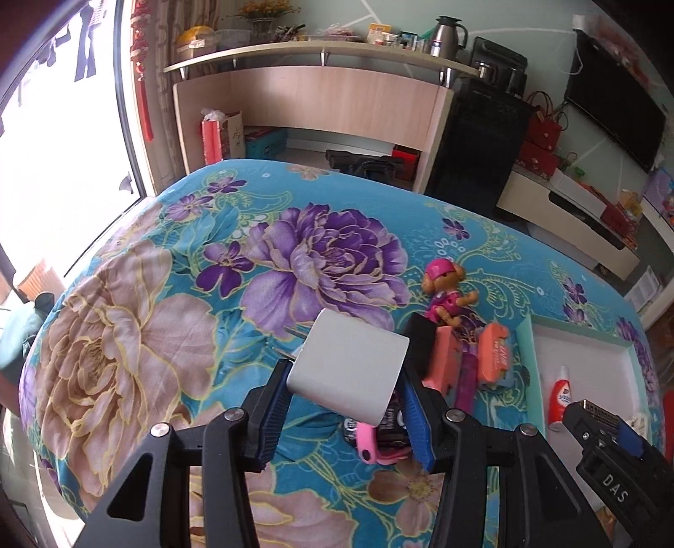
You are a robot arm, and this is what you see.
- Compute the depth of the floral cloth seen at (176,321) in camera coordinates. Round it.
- 8 inches
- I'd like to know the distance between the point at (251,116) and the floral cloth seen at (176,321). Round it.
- 62 inches
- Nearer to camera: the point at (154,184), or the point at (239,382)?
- the point at (239,382)
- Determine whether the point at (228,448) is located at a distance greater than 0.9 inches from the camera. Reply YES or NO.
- YES
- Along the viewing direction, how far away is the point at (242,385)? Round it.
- 7 inches
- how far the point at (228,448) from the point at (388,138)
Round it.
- 58 inches
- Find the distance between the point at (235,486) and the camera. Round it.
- 2 inches
